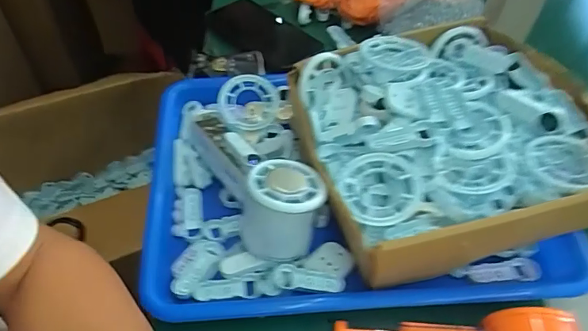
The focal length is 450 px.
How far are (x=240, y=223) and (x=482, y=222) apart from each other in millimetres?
187

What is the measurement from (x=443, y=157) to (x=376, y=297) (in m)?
0.114

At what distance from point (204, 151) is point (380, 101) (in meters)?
0.163

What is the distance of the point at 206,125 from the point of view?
40.8cm

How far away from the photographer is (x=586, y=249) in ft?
1.131

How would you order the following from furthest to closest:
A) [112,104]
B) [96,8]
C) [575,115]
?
[96,8]
[112,104]
[575,115]

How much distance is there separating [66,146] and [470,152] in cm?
67.7

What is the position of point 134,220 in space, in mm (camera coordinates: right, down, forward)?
(-251, 87, 693)

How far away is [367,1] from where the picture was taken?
537mm

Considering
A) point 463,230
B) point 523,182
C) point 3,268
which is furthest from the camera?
point 523,182

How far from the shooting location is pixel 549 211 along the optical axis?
29.1cm

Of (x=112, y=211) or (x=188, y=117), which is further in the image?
(x=112, y=211)

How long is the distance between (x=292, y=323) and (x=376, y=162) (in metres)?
0.130

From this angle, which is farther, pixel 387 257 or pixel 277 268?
pixel 277 268

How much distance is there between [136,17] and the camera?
1.238 metres

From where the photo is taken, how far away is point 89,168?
86.1 cm

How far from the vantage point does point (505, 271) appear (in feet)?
1.184

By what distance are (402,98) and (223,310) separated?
211 millimetres

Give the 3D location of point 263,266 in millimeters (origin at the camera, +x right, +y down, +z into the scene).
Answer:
(-24, 78, 345)

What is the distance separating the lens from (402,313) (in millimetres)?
313

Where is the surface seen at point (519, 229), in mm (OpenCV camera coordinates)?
(145, 42, 300)

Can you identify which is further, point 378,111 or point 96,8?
point 96,8

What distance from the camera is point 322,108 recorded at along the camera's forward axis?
374mm
